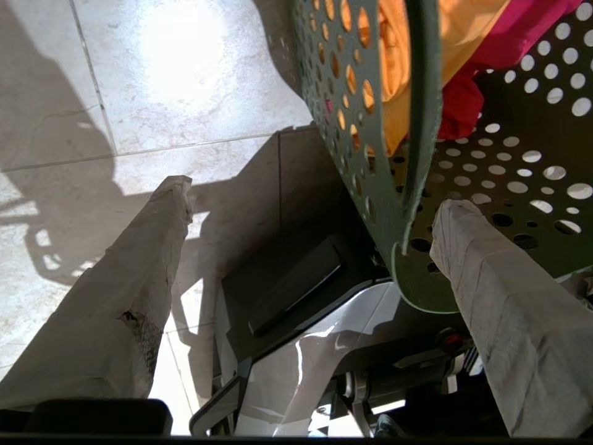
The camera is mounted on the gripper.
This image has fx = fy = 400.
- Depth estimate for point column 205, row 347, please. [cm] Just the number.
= 72.3
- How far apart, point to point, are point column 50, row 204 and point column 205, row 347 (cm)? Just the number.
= 37.7
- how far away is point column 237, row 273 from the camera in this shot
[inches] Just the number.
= 23.2
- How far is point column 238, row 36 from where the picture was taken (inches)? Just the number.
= 18.4
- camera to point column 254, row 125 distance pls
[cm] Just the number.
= 52.3
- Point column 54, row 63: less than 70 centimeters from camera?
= yes
